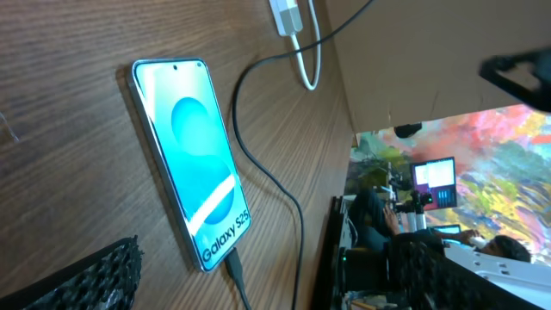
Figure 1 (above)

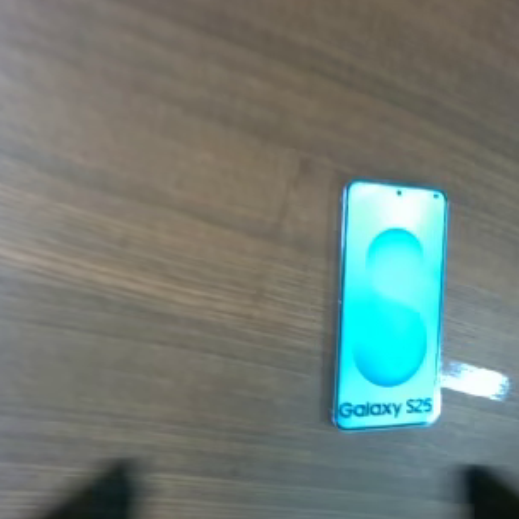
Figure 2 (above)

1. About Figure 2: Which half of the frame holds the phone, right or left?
right
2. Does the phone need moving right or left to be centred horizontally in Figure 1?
right
